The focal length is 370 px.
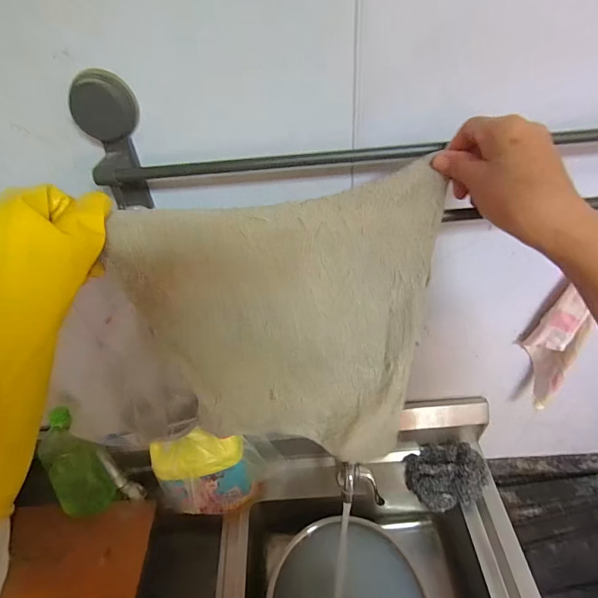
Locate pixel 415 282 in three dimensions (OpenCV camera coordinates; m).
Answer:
(0.114, -0.016, 0.366)

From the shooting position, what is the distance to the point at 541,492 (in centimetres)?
87.5

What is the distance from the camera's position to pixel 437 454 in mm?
766

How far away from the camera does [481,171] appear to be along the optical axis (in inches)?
11.67

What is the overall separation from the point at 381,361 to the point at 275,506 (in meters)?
0.696

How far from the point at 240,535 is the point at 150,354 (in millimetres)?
434

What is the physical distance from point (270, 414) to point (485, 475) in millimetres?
474

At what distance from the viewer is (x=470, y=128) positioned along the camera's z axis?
0.314 m

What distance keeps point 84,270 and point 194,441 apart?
410mm

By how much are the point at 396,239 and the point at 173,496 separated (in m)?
0.591

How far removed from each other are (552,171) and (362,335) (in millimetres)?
219

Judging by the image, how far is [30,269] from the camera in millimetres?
251

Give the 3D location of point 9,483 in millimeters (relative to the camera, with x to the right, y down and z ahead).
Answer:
(-178, 113, 231)

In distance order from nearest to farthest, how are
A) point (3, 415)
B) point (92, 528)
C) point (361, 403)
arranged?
point (3, 415)
point (361, 403)
point (92, 528)

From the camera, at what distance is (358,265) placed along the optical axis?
0.362 metres

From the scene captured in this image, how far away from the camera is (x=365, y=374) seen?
1.432ft

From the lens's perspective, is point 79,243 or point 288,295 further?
point 288,295

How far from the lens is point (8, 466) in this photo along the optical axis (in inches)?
8.96

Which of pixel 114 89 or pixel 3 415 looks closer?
pixel 3 415

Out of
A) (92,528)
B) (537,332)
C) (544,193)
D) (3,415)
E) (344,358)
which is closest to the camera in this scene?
(3,415)

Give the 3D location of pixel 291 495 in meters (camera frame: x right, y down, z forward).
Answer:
(-0.015, 0.405, 0.771)

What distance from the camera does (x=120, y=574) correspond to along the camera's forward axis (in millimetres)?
646

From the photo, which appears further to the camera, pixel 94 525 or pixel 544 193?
pixel 94 525
